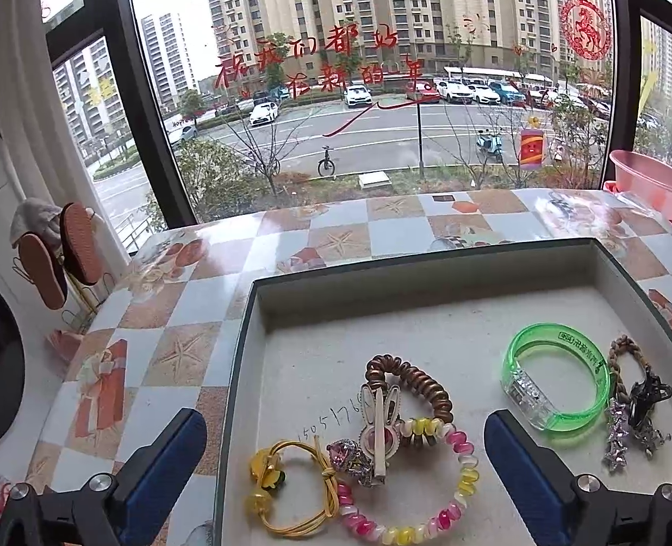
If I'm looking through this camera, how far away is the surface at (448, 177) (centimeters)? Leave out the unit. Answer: 112.8
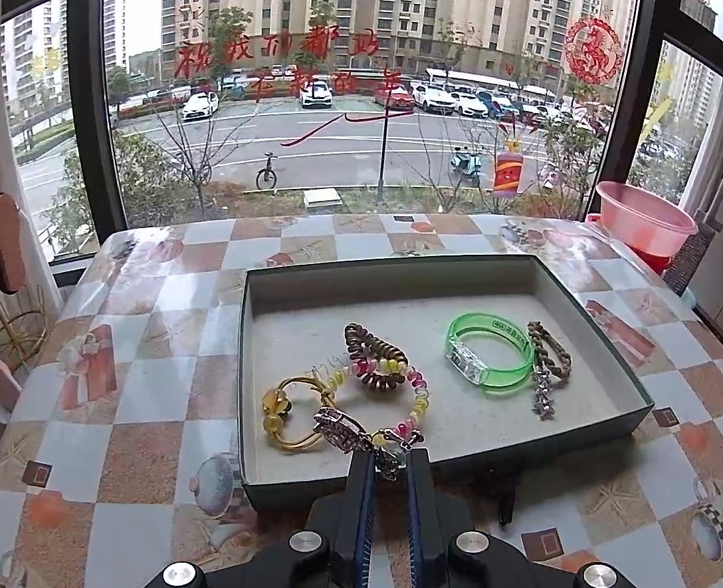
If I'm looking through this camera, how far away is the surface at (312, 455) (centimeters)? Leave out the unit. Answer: 24.4
